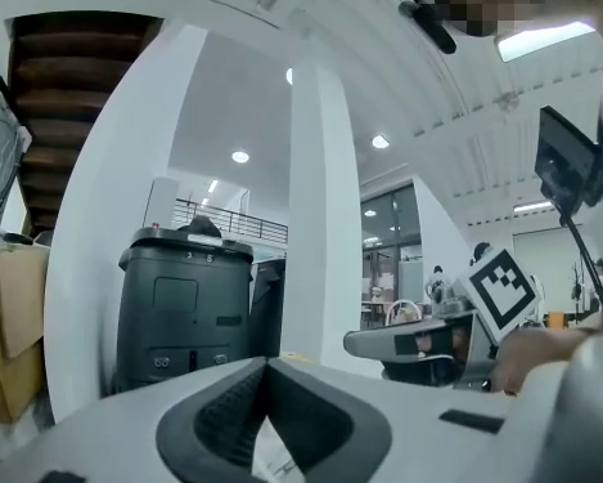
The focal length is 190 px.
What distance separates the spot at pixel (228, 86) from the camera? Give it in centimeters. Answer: Roughly 353.7 centimeters
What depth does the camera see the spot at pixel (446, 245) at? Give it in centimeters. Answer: Roughly 479.5 centimeters
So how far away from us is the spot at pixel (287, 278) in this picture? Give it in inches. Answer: Roughly 31.4 inches
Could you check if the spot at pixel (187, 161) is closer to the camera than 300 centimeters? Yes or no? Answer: No
